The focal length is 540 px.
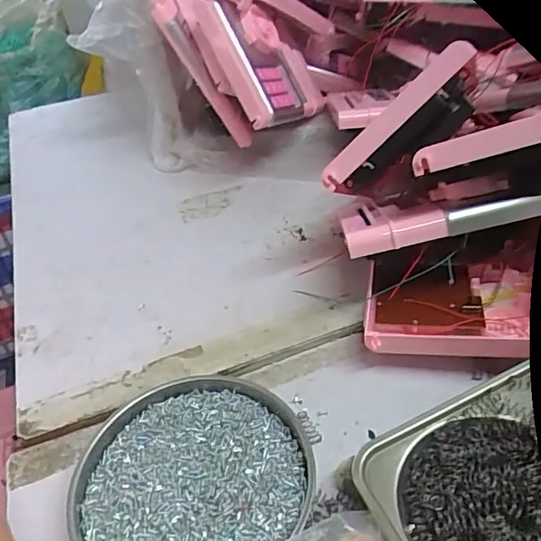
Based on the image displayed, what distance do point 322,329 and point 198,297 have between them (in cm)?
11.0

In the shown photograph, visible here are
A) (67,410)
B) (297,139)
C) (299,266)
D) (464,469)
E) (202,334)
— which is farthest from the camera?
(297,139)

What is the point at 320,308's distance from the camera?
0.421m

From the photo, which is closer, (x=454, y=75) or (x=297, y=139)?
(x=454, y=75)

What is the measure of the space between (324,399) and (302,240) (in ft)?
0.565

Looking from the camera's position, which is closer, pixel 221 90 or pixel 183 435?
pixel 183 435

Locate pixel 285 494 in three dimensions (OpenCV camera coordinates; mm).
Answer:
(8, 127, 303)

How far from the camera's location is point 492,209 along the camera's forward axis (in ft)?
1.168

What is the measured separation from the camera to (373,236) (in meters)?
0.368

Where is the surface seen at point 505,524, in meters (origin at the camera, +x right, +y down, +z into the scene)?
(0.114, 0.123, 0.261)

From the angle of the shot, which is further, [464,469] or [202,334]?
[202,334]

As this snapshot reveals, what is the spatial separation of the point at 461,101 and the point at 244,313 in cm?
22.1

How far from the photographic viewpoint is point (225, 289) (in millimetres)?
449

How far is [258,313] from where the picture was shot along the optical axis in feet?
1.388

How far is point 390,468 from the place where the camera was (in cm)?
29.2

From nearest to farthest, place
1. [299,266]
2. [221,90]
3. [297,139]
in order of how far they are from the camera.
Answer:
[299,266] < [221,90] < [297,139]

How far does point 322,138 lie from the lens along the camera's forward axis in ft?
2.000

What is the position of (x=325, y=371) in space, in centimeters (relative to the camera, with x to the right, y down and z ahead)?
(3.9, 7.2, 38.5)

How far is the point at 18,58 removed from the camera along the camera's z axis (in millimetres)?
1834

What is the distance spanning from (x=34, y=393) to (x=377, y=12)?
1.556 feet

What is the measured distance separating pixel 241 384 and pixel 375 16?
0.408m

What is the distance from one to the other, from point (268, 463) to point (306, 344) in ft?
0.338

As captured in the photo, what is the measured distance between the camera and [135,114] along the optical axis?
754 millimetres
